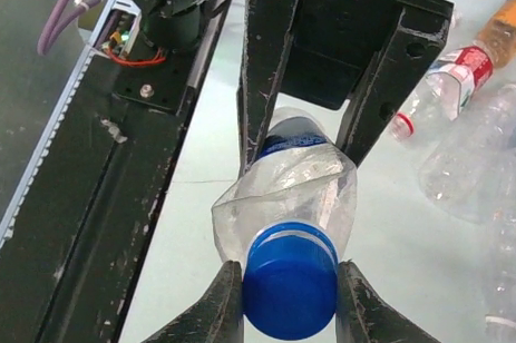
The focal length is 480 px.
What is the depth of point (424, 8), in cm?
19.2
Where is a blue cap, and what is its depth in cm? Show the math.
Pixel: (289, 287)
Opposite edges: (289, 222), (289, 340)
Size in the image = 340 - 222 = 118 px
Actual size ~ 3.5 cm
Depth = focal length * actual size / size in the image = 480 * 3.5 / 118 = 14.2 cm
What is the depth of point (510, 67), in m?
0.653
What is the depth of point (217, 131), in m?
0.530
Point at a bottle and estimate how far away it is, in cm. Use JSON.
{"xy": [269, 203], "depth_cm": 18.8}
